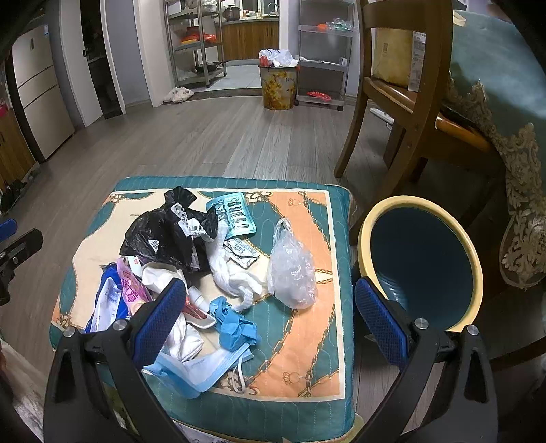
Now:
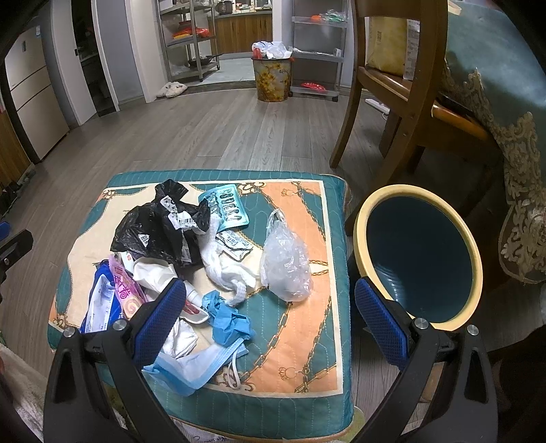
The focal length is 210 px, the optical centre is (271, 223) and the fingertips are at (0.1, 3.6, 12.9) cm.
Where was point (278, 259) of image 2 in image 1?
[285, 267]
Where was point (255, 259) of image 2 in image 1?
[262, 267]
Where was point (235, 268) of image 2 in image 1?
[242, 275]
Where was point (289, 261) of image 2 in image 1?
[295, 270]
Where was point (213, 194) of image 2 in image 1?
[221, 202]
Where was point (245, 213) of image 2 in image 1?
[252, 222]
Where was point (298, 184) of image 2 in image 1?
[304, 194]
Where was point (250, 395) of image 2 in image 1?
[253, 399]
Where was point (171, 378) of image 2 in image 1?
[177, 381]
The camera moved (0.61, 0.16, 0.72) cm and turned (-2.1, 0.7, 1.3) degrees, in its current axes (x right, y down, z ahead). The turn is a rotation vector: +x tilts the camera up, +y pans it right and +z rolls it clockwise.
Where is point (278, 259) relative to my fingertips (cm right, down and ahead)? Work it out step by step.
Match in image 1: (285, 267)
Lens distortion: small
Corrected for the turn = (285, 267) rotated by (2.1, -0.7, -1.3) degrees = (283, 259)
Parallax in x = 283 - 278 = 5 px, too small to triangulate
Depth by eye ~ 23.5 cm
Right of the camera = (x - centre x) * depth / focal length = (278 - 271) * 23.5 / 210 = 0.8 cm
Down from the camera = (y - centre y) * depth / focal length = (259 - 223) * 23.5 / 210 = 4.0 cm
Offset = (right, down, depth) - fingertips = (0.8, 4.0, 23.5) - (0.1, 3.6, 12.9) = (0.7, 0.4, 10.6) cm
Between the fingers? no
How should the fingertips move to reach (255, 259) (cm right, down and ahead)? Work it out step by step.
Match in image 1: (262, 267)
Lens distortion: small
Corrected for the turn = (262, 267) rotated by (2.1, -0.7, -1.3) degrees = (260, 259)
Parallax in x = 260 - 255 = 5 px, too small to triangulate
Depth by eye ~ 28.1 cm
Right of the camera = (x - centre x) * depth / focal length = (255 - 271) * 28.1 / 210 = -2.1 cm
Down from the camera = (y - centre y) * depth / focal length = (259 - 223) * 28.1 / 210 = 4.8 cm
Offset = (right, down, depth) - fingertips = (-2.1, 4.8, 28.1) - (0.1, 3.6, 12.9) = (-2.2, 1.2, 15.2) cm
Between the fingers? no
